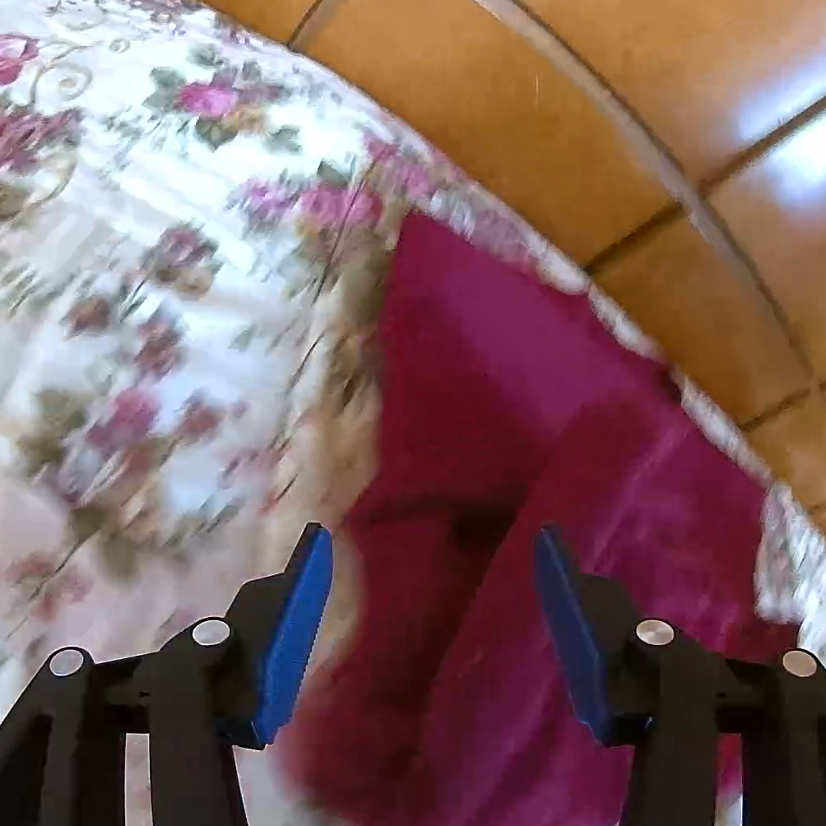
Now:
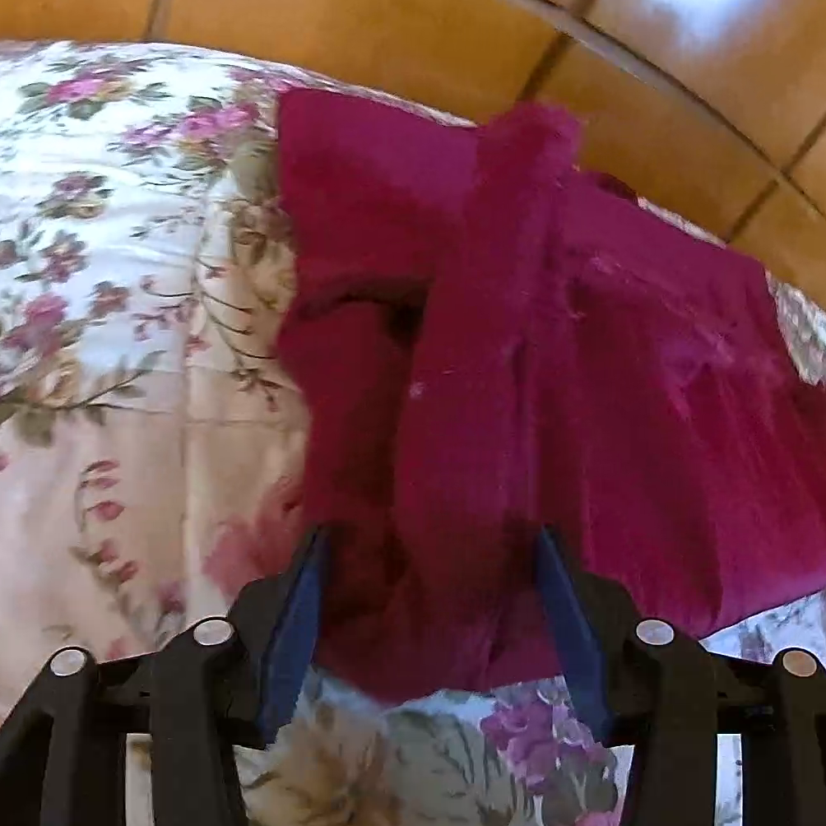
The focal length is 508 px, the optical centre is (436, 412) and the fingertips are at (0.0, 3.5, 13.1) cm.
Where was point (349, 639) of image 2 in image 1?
[358, 789]
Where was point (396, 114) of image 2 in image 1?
[512, 276]
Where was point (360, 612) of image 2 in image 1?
[374, 771]
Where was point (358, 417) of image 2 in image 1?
[411, 636]
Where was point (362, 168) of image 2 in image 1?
[465, 336]
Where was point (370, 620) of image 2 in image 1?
[380, 780]
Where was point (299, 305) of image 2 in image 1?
[378, 497]
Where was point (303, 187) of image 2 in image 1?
[409, 341]
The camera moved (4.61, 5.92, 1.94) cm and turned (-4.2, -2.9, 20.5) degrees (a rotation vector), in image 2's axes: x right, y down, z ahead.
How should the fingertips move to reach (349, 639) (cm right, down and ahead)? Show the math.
Match in image 1: (358, 789)
Lens distortion: too large to triangulate
Depth by eye ≈ 11.1 cm
Right of the camera ≈ -2.1 cm
Down from the camera ≈ 5.4 cm
From the fingertips = (right, down, depth) - fingertips = (-2.1, 5.4, 11.1) - (0.0, 3.5, 13.1) = (-2.1, 1.9, -2.0) cm
Is that point where the fingertips would close? maybe
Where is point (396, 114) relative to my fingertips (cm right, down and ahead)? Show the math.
Match in image 1: (512, 276)
Lens distortion: too large to triangulate
Depth by eye ≈ 25.4 cm
Right of the camera ≈ -2.3 cm
Down from the camera ≈ -17.0 cm
From the fingertips = (right, down, depth) - fingertips = (-2.3, -17.0, 25.4) - (0.0, 3.5, 13.1) = (-2.3, -20.5, 12.3) cm
Is that point where the fingertips would close? no
